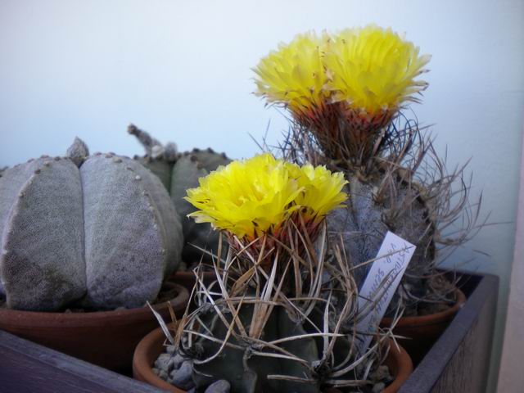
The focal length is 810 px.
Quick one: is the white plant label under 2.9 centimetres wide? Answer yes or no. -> yes
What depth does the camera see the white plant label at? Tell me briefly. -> It's about 32.9 centimetres away.
